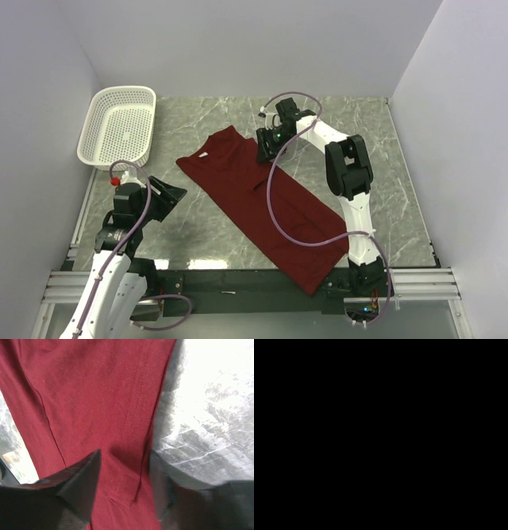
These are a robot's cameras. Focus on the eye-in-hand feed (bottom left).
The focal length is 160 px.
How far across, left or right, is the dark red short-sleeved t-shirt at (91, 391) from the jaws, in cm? Left 3.3 cm
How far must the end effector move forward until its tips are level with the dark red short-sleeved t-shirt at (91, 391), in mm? About 49 mm
